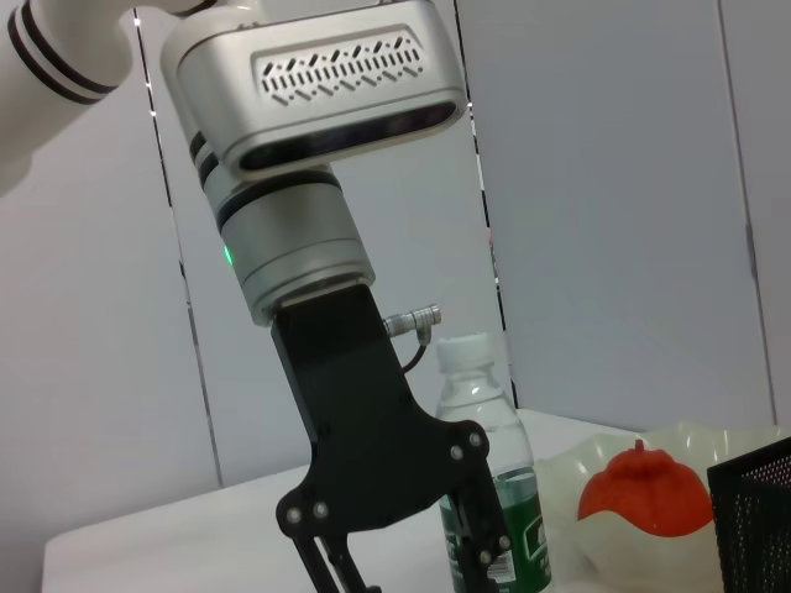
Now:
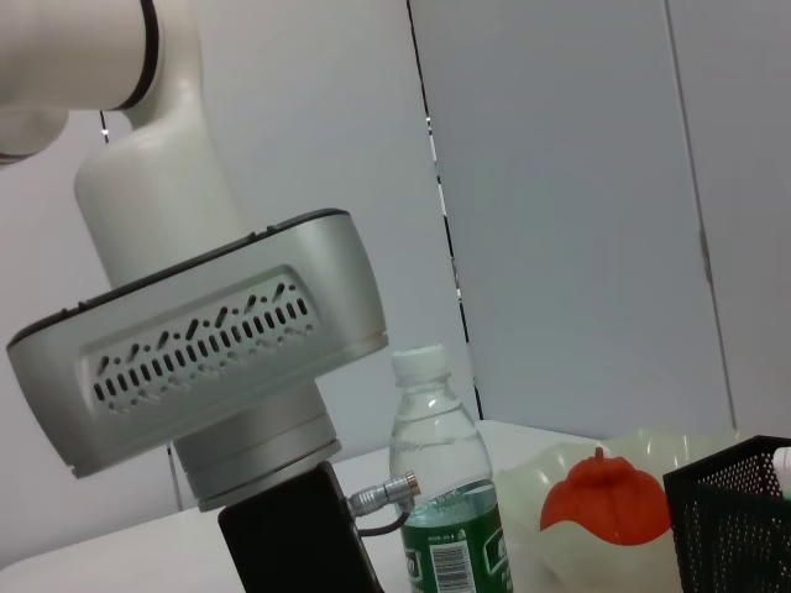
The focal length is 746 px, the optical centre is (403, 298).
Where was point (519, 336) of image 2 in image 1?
[558, 326]
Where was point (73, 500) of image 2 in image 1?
[118, 475]
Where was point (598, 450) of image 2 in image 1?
[638, 442]
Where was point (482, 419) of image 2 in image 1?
[518, 408]
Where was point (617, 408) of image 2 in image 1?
[656, 400]
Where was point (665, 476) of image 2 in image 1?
[709, 469]
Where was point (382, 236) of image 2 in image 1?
[422, 223]
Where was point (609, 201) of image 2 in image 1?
[654, 192]
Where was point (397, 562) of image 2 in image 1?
[437, 544]
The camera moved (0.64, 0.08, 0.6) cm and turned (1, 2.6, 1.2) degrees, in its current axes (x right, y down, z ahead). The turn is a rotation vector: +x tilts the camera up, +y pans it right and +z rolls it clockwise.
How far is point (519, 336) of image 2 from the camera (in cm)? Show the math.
Match in image 1: (558, 326)
Lens distortion: small
Corrected for the turn = (558, 326) rotated by (-1, -2.6, -1.2) degrees = (524, 336)
Disparity in x = 524 - 519 = 5 px, too small to triangulate
Depth ≈ 91.6 cm
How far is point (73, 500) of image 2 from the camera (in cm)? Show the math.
Match in image 1: (118, 475)
Lens distortion: small
Corrected for the turn = (118, 475) rotated by (-1, -2.6, -1.2) degrees = (81, 499)
Disparity in x = 81 - 73 = 8 px, too small to triangulate
Depth ≈ 81.5 cm
